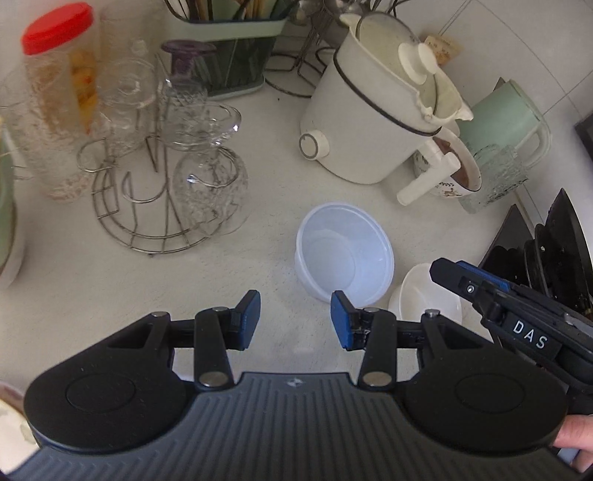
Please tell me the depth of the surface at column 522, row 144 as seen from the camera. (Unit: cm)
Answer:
I'd say 45.1 cm.
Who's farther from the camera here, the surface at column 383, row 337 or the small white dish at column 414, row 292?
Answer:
The more distant is the small white dish at column 414, row 292.
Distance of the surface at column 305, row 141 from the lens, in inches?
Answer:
Approximately 13.7 in.
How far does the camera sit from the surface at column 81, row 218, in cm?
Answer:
23.5 cm from the camera.
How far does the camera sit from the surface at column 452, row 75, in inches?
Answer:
Approximately 27.2 in.
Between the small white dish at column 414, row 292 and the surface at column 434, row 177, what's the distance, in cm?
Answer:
My estimate is 15.6 cm.
